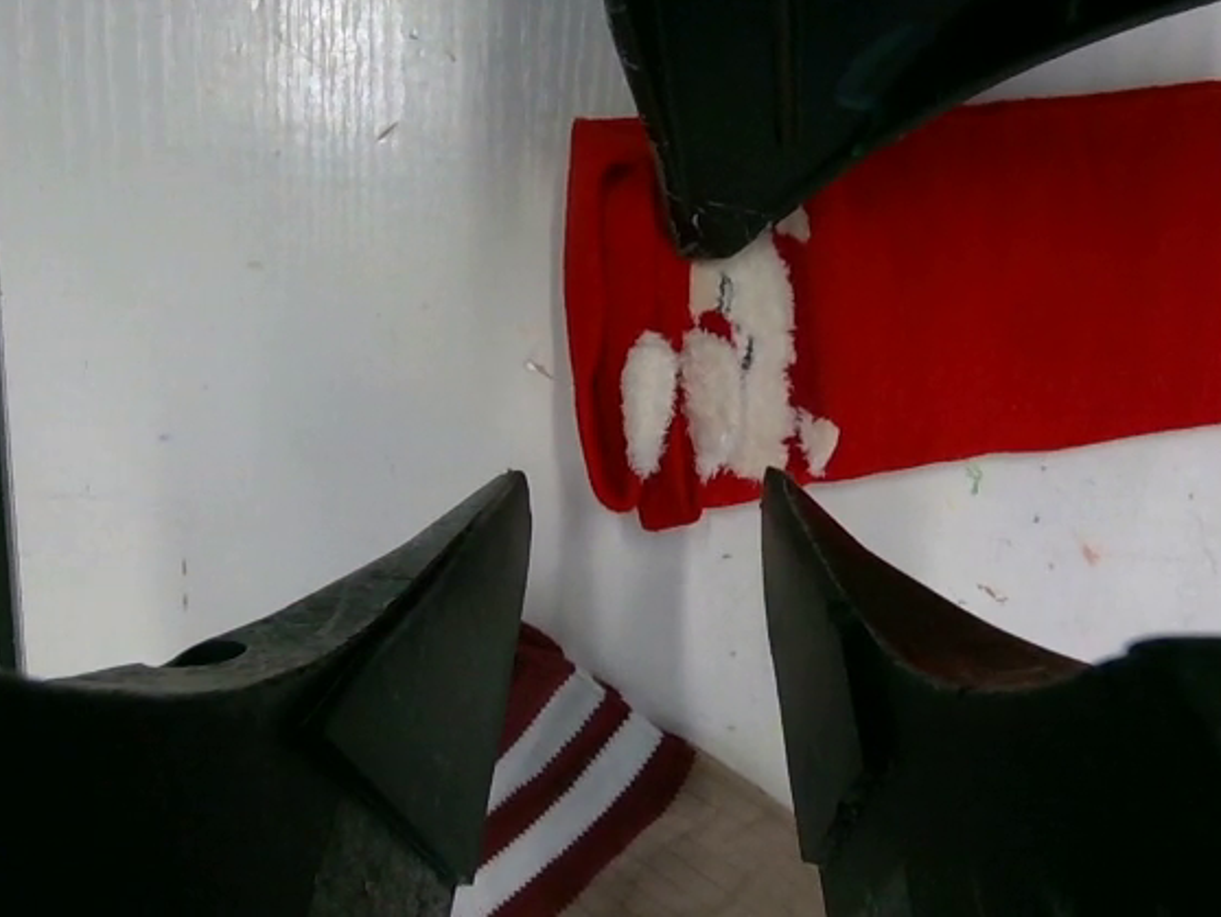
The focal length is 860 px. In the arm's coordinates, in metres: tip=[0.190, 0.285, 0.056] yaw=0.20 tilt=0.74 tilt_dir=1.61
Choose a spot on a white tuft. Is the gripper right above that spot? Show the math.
White tuft: pixel (650, 364)
Spot straight below the gripper: (622, 441)
Gap right in the image ~ 0.007 m
Gap up in the image ~ 0.017 m
Image right, in the arm's axes = (cos(yaw), sin(yaw)) = (cos(0.20), sin(0.20)) = (0.980, 0.199)
Image up, in the arm's axes = (-sin(yaw), cos(yaw)) = (-0.199, 0.980)
Move = gap right * image right + gap up * image up = 0.007 * (0.980, 0.199) + 0.017 * (-0.199, 0.980) = (0.003, 0.018) m
New position = tip + move = (0.190, 0.285) + (0.003, 0.018) = (0.193, 0.303) m
Distance to move = sqrt(0.003**2 + 0.018**2) = 0.018 m
Lined up (within 0.02 m)? 0.018 < 0.02, so yes
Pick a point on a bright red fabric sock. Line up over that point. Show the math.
Bright red fabric sock: pixel (1079, 270)
Spot straight below the gripper: (622, 441)
Gap right in the image ~ 0.107 m
Gap up in the image ~ 0.038 m
Image right, in the arm's axes = (cos(yaw), sin(yaw)) = (cos(0.20), sin(0.20)) = (0.980, 0.199)
Image up, in the arm's axes = (-sin(yaw), cos(yaw)) = (-0.199, 0.980)
Move = gap right * image right + gap up * image up = 0.107 * (0.980, 0.199) + 0.038 * (-0.199, 0.980) = (0.097, 0.059) m
New position = tip + move = (0.190, 0.285) + (0.097, 0.059) = (0.287, 0.344) m
Distance to move = sqrt(0.097**2 + 0.059**2) = 0.114 m
Already lined up (within 0.02 m)? 0.114 >= 0.02, so no
